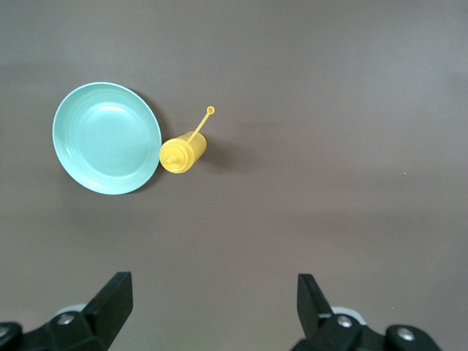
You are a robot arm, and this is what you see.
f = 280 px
lateral delta fingertips to the mint green plate seen at x=106, y=133
[A] 22.3 cm left [B] 22.3 cm right
[A]
lateral delta fingertips to the yellow squeeze bottle seen at x=180, y=151
[A] 5.9 cm right [B] 5.9 cm left
[B]
Seen from my wrist camera, is the mint green plate seen at x=106, y=133 above or below my line, and how far?
[A] 9.7 cm up [B] 9.7 cm down
[A]
